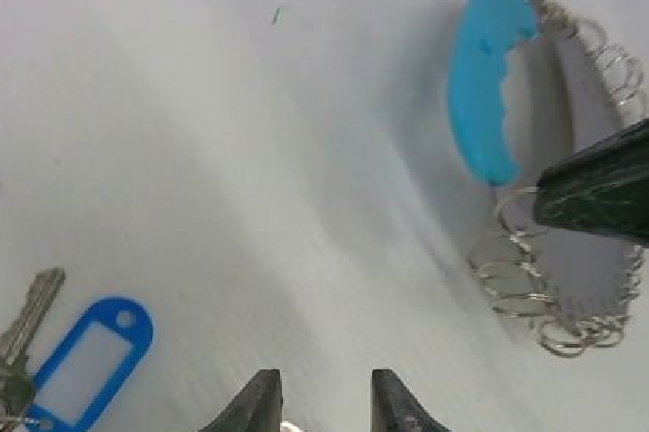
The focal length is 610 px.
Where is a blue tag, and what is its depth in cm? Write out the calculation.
Location: (98, 355)
Edges: (57, 347), (117, 392)
Size in pixels = sqrt((117 - 57)^2 + (392 - 347)^2) = 75 px
Actual size: about 2.2 cm
Depth = focal length * actual size / size in pixels = 610 * 2.2 / 75 = 17.9 cm
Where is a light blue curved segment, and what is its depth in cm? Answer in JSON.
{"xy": [497, 17], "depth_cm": 22.9}
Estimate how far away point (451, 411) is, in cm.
23.0
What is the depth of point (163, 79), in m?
0.212
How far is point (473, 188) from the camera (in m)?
0.257
